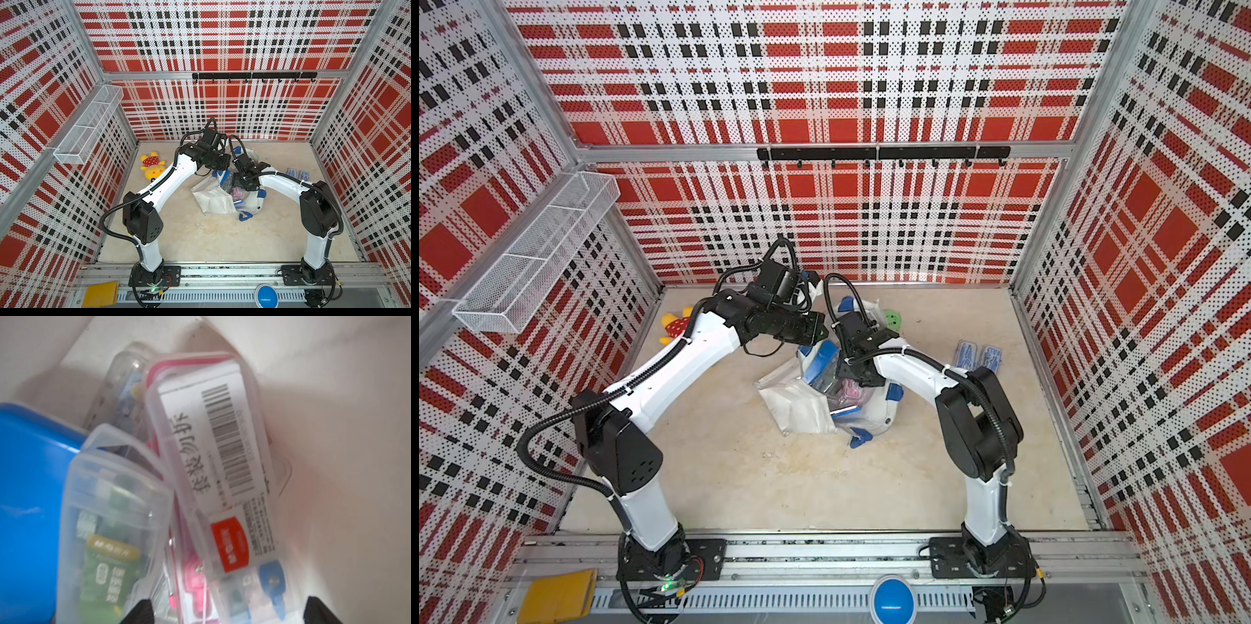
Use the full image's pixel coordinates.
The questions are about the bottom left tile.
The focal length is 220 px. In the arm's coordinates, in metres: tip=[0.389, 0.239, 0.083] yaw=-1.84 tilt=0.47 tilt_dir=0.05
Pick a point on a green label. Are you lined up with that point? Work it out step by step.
Green label: at (108, 540)
Spot straight below the gripper: (238, 560)
Error right in the picture ≈ -0.060 m
Error up in the picture ≈ 0.027 m
Picture right, in the arm's axes = (cos(yaw), sin(yaw)) = (cos(-1.84), sin(-1.84)) = (-0.266, -0.964)
Picture up, in the arm's axes = (-sin(yaw), cos(yaw)) = (0.964, -0.266)
Move = error right × picture right + error up × picture up = -0.060 × (-0.266, -0.964) + 0.027 × (0.964, -0.266) = (0.042, 0.051) m
New position = tip + move = (0.389, 0.239) + (0.042, 0.051) = (0.431, 0.290) m
Distance to move = √(0.042² + 0.051²) = 0.066 m
Lined up (within 0.02 m)? 0.066 ≥ 0.02, so no
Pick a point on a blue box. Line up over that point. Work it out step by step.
Blue box: at (11, 517)
Spot straight below the gripper: (238, 560)
Error right in the picture ≈ -0.112 m
Error up in the picture ≈ 0.037 m
Picture right, in the arm's axes = (cos(yaw), sin(yaw)) = (cos(-1.84), sin(-1.84)) = (-0.266, -0.964)
Picture up, in the arm's axes = (-sin(yaw), cos(yaw)) = (0.964, -0.266)
Move = error right × picture right + error up × picture up = -0.112 × (-0.266, -0.964) + 0.037 × (0.964, -0.266) = (0.065, 0.098) m
New position = tip + move = (0.389, 0.239) + (0.065, 0.098) = (0.454, 0.337) m
Distance to move = √(0.065² + 0.098²) = 0.118 m
Already lined up (within 0.02 m)? 0.118 ≥ 0.02, so no
